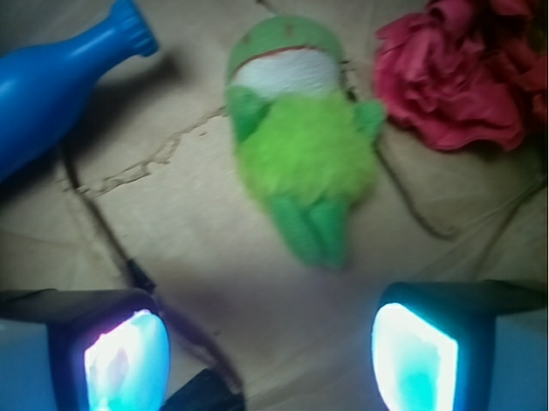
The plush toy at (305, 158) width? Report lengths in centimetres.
approx. 4.2 cm
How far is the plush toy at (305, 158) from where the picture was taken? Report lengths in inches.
approx. 3.0 in
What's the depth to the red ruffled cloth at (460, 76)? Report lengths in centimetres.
approx. 7.6 cm
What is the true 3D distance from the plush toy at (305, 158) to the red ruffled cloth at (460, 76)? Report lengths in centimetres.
approx. 5.2 cm
